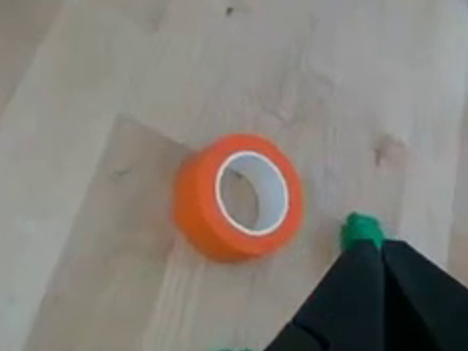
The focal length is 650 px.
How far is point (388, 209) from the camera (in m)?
0.41
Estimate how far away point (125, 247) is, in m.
0.30
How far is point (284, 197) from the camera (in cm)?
33.3
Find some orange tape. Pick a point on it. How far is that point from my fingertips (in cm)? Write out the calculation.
Where the fingertips would meet: at (374, 262), depth ≈ 11.0 cm
Orange tape: at (225, 241), depth ≈ 30.6 cm
Forward = object depth - fingertip depth = 30.6 - 11.0 = 19.6 cm
Right of the fingertips ≈ -5.2 cm
Down from the fingertips ≈ 2.4 cm
Total distance = sqrt(forward^2 + right^2 + down^2) = sqrt(19.6^2 + (-5.2)^2 + 2.4^2) = 20.4 cm
